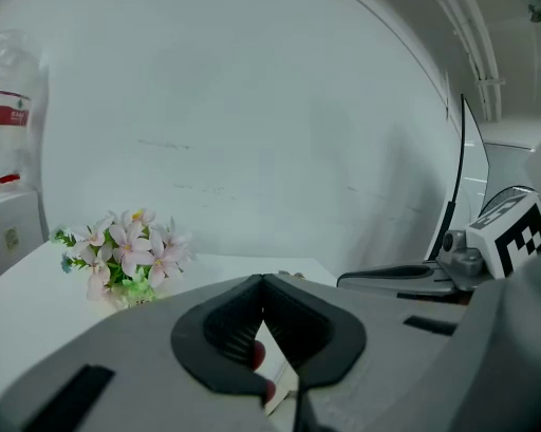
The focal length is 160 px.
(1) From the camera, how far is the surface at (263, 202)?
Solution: 0.538 m
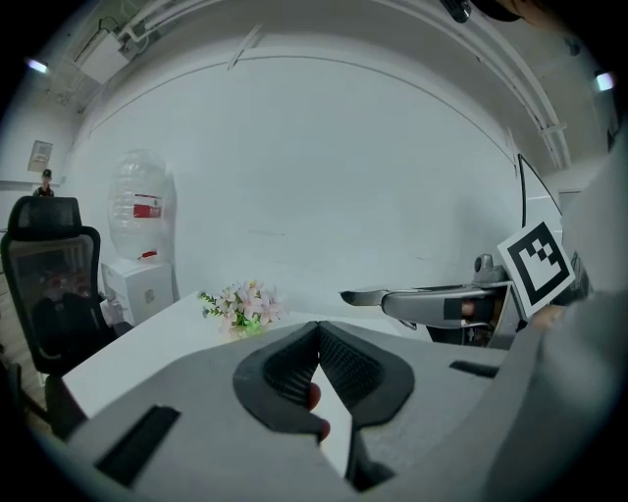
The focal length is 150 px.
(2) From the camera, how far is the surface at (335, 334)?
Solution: 0.081 m
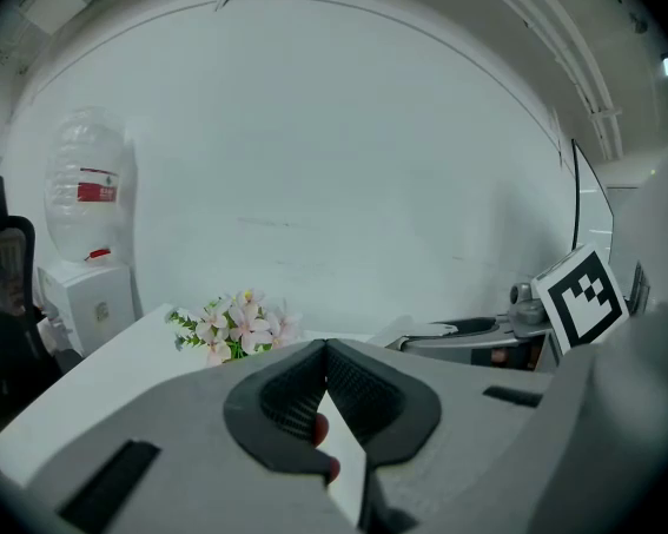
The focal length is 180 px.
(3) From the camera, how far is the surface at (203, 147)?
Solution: 0.403 m
